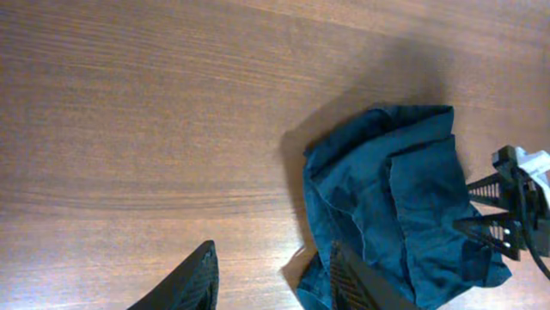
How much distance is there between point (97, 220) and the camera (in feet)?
1.043

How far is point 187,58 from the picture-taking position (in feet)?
1.134

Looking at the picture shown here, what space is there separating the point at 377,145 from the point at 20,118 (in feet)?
1.415

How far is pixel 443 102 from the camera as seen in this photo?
46.4 cm

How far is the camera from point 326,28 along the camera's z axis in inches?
15.73

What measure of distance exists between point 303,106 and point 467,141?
310 millimetres

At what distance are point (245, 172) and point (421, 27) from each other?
0.368 metres

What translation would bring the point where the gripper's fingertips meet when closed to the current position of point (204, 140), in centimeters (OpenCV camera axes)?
(-8.9, -5.2, 25.7)

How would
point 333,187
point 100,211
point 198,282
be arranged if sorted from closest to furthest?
point 198,282 < point 100,211 < point 333,187

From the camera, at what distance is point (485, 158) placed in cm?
49.2

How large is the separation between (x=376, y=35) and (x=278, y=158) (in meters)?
0.244

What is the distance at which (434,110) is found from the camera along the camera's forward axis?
1.409ft

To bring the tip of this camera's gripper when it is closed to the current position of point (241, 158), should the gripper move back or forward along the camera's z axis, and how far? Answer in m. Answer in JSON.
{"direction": "forward", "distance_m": 0.271}

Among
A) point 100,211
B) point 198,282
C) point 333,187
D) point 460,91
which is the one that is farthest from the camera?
point 460,91

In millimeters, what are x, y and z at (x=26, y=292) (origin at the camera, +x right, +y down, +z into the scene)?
(-270, 148, 299)

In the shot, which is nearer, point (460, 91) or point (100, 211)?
point (100, 211)

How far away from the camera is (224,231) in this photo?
36.1 cm

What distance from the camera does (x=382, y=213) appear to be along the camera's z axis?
0.408 m

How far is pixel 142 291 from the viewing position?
13.09 inches

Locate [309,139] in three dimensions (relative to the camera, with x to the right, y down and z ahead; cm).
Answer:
(4.7, -2.2, 39.4)

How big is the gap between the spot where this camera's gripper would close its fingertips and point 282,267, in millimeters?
313

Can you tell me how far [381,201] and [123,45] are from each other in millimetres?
396

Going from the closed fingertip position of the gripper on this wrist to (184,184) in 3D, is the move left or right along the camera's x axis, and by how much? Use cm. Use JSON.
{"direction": "left", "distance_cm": 11.3}

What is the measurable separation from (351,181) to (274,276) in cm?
16.9

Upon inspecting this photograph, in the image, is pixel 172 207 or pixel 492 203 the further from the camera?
pixel 492 203

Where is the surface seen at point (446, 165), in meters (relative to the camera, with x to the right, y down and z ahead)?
(0.264, 0.016, 0.430)

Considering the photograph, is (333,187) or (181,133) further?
(333,187)
